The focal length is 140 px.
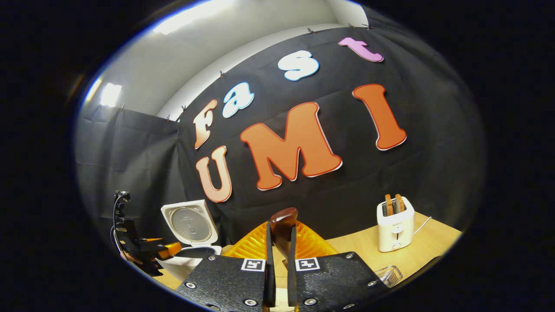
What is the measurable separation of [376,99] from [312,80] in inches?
11.65

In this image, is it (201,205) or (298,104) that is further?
(298,104)

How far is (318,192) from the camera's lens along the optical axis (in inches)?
20.21

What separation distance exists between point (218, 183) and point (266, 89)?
604mm

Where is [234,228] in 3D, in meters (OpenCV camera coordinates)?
(-0.255, 0.448, 0.664)

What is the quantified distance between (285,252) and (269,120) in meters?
0.556

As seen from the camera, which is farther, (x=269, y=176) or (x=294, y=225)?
(x=269, y=176)

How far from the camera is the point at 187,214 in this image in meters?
0.453

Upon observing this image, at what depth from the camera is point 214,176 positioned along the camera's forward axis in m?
0.698

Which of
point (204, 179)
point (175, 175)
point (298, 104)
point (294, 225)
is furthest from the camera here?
point (175, 175)

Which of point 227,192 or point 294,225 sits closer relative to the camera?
point 294,225

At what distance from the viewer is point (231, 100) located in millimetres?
706

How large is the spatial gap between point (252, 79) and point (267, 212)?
803 mm

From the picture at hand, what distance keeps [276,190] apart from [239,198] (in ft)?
0.672

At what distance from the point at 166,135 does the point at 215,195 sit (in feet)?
2.755

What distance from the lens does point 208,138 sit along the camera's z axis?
754 millimetres

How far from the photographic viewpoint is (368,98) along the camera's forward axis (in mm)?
434

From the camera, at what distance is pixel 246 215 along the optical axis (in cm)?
61.9

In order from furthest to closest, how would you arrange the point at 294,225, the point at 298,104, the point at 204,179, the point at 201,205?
the point at 204,179 > the point at 298,104 > the point at 201,205 > the point at 294,225

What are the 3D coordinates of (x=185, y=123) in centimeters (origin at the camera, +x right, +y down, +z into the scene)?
(-78.6, -33.8, 93.8)

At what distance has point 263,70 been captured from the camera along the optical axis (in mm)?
649

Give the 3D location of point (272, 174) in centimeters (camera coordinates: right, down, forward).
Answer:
(-3.0, 7.3, 56.6)

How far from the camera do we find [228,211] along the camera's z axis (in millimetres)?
662
